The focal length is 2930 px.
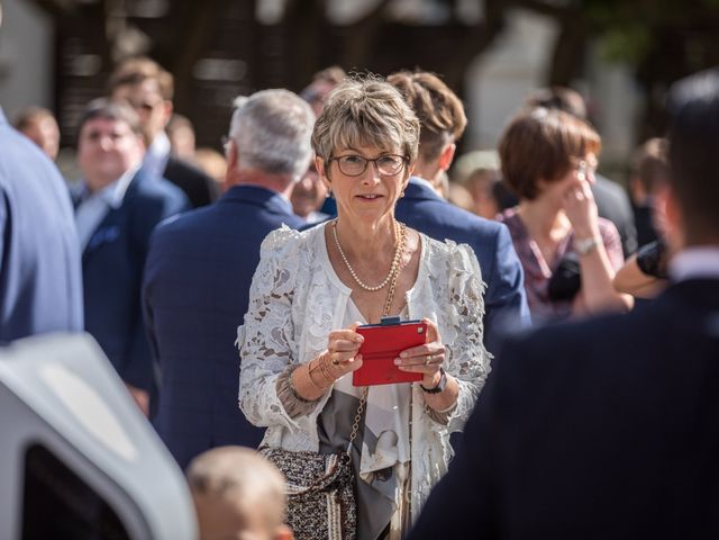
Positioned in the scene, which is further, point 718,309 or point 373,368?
point 373,368

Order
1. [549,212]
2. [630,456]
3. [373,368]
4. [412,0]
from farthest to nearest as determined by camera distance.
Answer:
[412,0], [549,212], [373,368], [630,456]

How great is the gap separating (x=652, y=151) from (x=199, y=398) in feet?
27.1

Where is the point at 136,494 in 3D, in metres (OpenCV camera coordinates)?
(-0.29, 0.29, 3.83)

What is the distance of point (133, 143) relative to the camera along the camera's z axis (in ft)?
46.9

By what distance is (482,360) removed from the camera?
8312 millimetres

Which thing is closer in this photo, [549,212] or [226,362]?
[226,362]

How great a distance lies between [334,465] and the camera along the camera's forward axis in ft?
25.9

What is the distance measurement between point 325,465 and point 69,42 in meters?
34.5

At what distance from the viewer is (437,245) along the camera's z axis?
27.8 feet

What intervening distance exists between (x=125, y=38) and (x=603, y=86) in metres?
13.5

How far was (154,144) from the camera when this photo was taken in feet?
51.8

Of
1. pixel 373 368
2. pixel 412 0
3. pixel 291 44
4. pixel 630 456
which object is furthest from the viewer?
pixel 412 0

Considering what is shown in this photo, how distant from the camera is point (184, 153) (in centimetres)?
2009

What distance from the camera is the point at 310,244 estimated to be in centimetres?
839

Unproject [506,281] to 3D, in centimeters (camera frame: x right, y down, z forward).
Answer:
(44, 4, 878)

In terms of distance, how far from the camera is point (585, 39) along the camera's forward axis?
120 feet

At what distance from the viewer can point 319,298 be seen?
320 inches

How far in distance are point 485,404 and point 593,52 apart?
43.2 meters

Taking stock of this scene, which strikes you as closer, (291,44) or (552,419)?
(552,419)

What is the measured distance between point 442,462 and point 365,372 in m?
0.66

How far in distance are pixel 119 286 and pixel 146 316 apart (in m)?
2.54

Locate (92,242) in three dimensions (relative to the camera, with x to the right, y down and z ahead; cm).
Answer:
(-120, -12, 1316)
